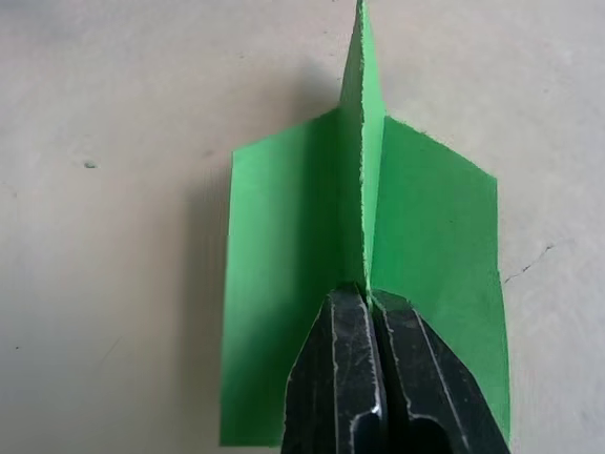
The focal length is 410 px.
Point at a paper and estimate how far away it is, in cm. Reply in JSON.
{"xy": [416, 225], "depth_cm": 11.9}
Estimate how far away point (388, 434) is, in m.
0.061
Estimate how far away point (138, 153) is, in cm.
14.6
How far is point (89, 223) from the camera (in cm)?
13.2
